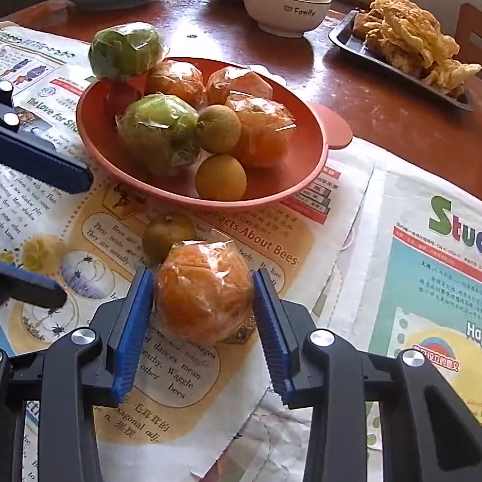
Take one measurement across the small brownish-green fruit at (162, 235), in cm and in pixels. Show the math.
Actual size ≈ 2.4 cm
Edge pixels: (143, 249), (189, 218)
Apparent size = √((189 - 143)² + (249 - 218)²) = 55 px
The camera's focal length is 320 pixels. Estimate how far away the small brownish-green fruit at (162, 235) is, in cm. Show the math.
Depth = focal length · actual size / apparent size = 320 · 2.4 / 55 = 14.0 cm
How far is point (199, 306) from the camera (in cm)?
10.2
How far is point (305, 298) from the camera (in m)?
0.13
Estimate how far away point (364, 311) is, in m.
0.13
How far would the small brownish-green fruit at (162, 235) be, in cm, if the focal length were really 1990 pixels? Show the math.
Depth = focal length · actual size / apparent size = 1990 · 2.4 / 55 = 86.8 cm
